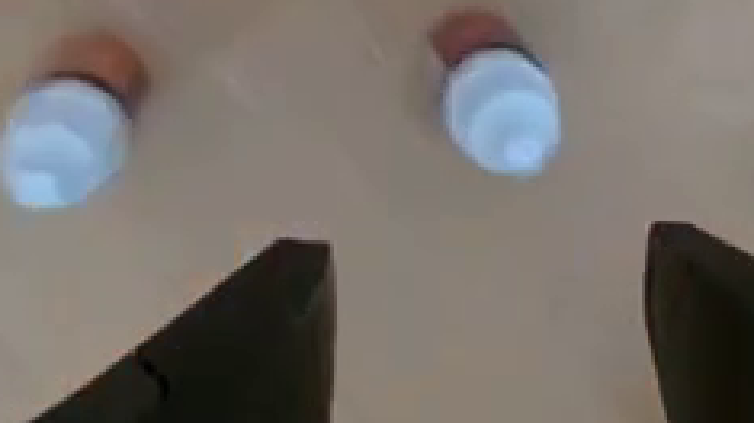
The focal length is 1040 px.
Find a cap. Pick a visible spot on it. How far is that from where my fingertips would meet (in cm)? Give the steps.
Where the fingertips would meet: at (497, 262), depth ≈ 10.9 cm
Cap: at (498, 84), depth ≈ 17.1 cm
Ahead = object depth − fingertip depth = 17.1 − 10.9 = 6.2 cm
Right of the fingertips ≈ 0.6 cm
Down from the fingertips ≈ -1.9 cm
Straight-line distance = √(ahead² + right² + down²) = √(6.2² + 0.6² + (-1.9)²) = 6.5 cm
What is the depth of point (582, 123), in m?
0.20
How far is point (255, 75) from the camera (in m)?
0.20
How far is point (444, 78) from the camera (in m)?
0.20
